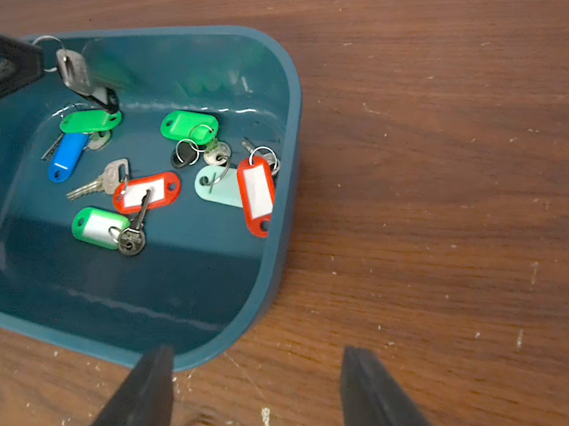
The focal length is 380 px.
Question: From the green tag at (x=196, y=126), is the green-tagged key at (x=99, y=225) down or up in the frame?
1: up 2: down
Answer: 2

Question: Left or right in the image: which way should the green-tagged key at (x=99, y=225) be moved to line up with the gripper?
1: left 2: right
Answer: 2

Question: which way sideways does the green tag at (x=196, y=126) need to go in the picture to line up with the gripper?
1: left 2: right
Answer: 2

